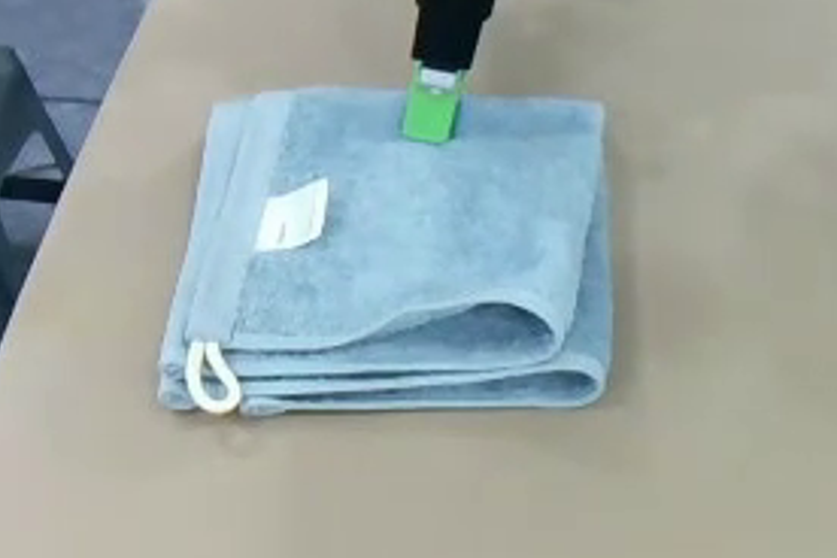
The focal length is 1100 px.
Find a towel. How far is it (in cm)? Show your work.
Position in the image: (444, 286)
Edge pixels: (189, 251), (608, 251)
Size in pixels = 608 - 189 = 419 px
True size: about 18.7 cm
Distance = focal length * true size / size in pixels = 1100 * 18.7 / 419 = 49.1 cm
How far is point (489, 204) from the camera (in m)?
0.48
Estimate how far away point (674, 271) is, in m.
0.49
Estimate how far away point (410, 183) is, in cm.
48.6
